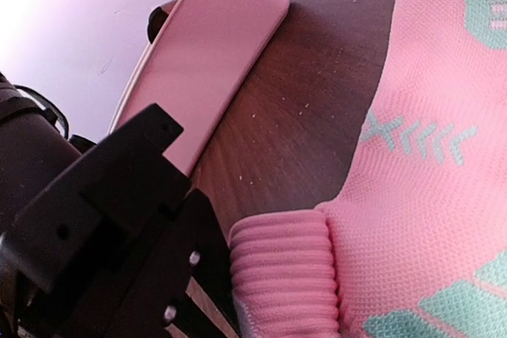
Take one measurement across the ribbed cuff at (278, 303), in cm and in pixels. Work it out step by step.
True size ≈ 3.1 cm
Endpoints: (237, 309), (336, 297)
Size in the image = √((336 − 237)² + (309 − 297)²) = 100 px
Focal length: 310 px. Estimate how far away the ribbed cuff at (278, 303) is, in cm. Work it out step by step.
Distance from the camera = focal length × true size / size in the image = 310 × 3.1 / 100 = 9.6 cm
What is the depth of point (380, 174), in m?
0.09
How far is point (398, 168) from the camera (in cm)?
8.8
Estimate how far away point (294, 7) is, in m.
0.22
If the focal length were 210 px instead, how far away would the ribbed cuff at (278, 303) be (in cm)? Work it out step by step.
Distance from the camera = focal length × true size / size in the image = 210 × 3.1 / 100 = 6.5 cm
